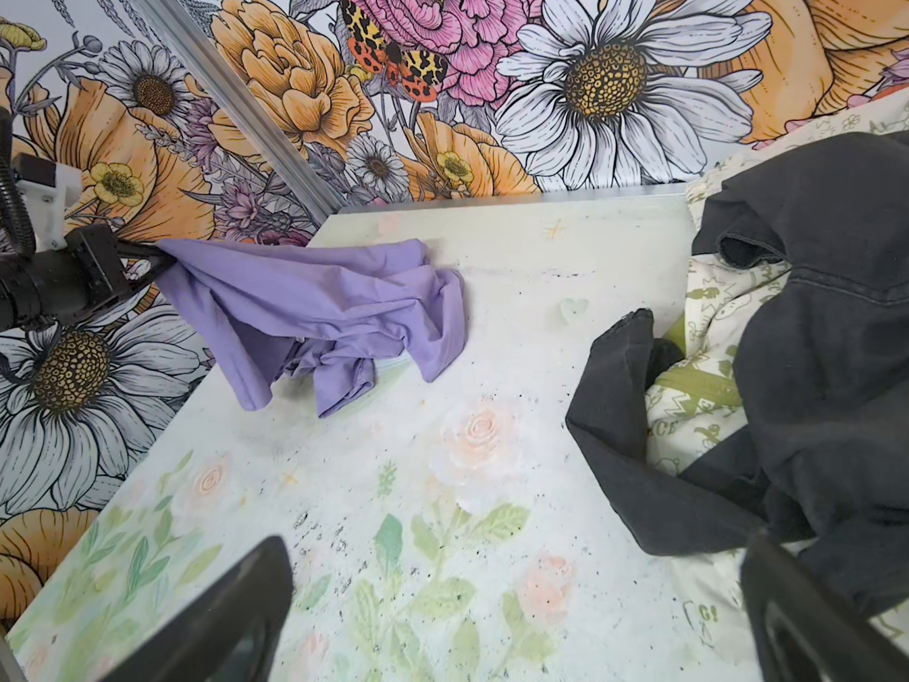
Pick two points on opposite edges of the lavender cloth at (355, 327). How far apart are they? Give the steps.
Actual size ≈ 31.3 cm
Opposite edges: (193, 327), (464, 328)
Size in pixels = √((464 − 193)² + (328 − 327)²) = 271 px
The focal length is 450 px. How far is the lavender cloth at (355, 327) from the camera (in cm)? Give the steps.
Depth = focal length × actual size / size in pixels = 450 × 31.3 / 271 = 52.0 cm
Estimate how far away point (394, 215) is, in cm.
79.6
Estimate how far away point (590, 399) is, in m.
0.34
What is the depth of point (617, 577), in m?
0.34
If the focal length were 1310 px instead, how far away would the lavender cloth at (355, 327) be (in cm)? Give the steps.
Depth = focal length × actual size / size in pixels = 1310 × 31.3 / 271 = 151.3 cm
